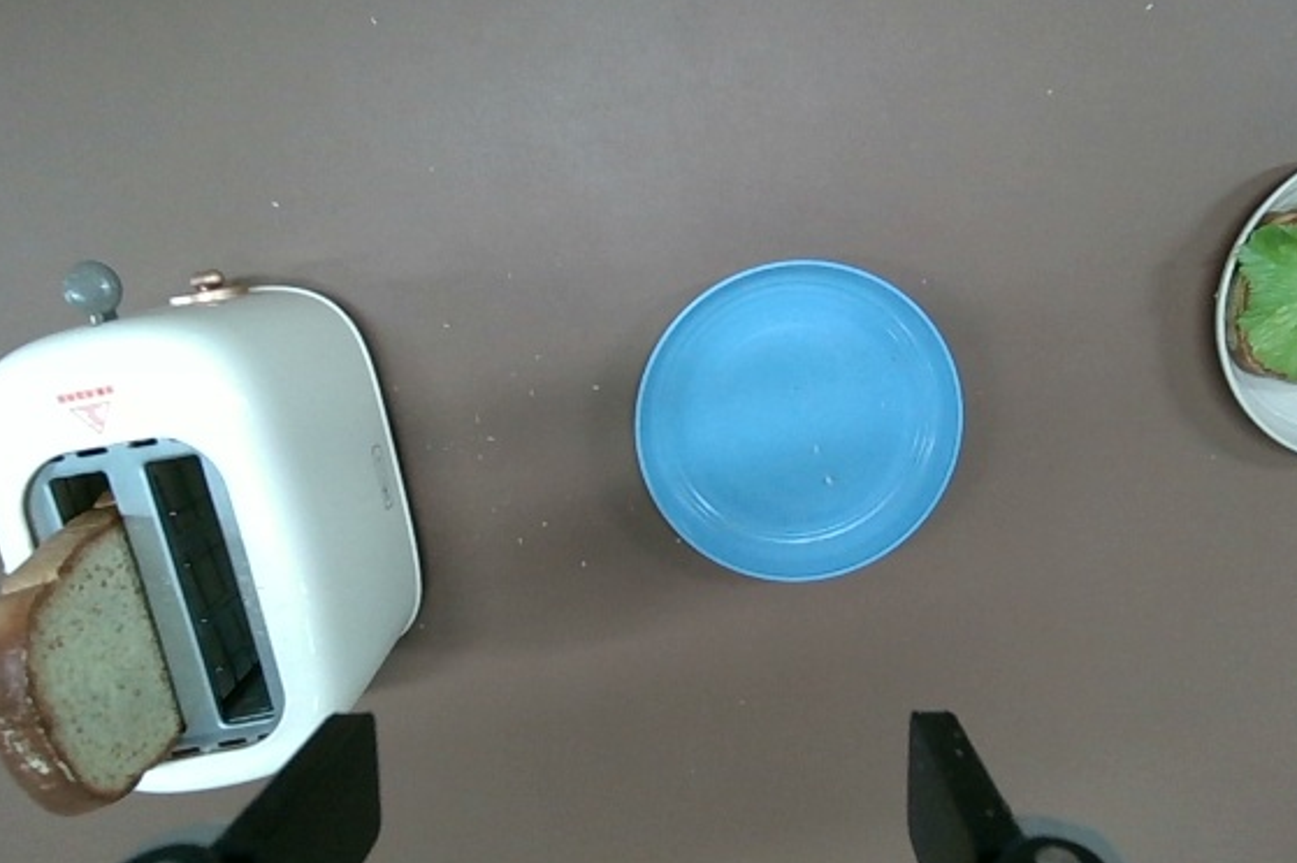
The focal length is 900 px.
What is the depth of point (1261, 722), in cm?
61.9
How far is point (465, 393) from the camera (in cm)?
55.0
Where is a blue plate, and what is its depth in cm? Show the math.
Pixel: (801, 402)
Edges: (636, 419), (961, 419)
Span in pixels = 961 - 636 = 325 px
True span ≈ 19.9 cm
Depth = focal length · true span / span in pixels = 900 · 19.9 / 325 = 55.1 cm
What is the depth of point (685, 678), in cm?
59.3
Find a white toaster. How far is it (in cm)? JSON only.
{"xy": [223, 409], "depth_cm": 38.8}
